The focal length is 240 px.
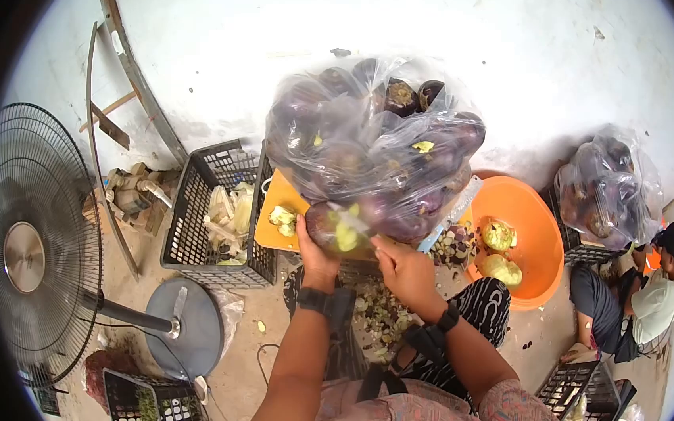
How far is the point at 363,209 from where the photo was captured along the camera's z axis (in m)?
0.459

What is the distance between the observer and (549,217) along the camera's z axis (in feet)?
2.359

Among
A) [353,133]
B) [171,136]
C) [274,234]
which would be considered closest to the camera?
[353,133]

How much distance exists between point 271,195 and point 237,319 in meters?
0.478

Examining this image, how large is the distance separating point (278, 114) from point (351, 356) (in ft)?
1.551

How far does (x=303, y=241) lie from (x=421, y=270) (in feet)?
0.657

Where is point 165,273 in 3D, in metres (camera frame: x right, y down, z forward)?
(-0.770, 0.270, 0.862)

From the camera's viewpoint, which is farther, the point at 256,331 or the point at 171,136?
the point at 171,136

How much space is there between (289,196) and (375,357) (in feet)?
1.936

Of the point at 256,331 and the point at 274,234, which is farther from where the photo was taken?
the point at 256,331

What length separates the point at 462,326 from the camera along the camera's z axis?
300 millimetres

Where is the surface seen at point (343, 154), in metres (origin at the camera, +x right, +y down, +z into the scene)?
(0.010, -0.100, 0.426)

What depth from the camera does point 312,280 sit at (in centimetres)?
39.7

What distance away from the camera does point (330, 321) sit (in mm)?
365

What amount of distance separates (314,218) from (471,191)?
51.0 cm

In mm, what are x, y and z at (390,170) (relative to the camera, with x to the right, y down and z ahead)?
(91, -70, 411)

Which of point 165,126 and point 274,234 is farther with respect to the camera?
point 165,126

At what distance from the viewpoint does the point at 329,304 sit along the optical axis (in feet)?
1.244

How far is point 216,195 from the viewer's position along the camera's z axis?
0.992 meters

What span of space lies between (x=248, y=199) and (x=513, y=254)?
1.150m

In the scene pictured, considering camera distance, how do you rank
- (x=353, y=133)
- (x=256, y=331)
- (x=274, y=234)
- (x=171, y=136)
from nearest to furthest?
(x=353, y=133), (x=274, y=234), (x=256, y=331), (x=171, y=136)

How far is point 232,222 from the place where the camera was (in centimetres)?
90.4

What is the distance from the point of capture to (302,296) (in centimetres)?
37.5
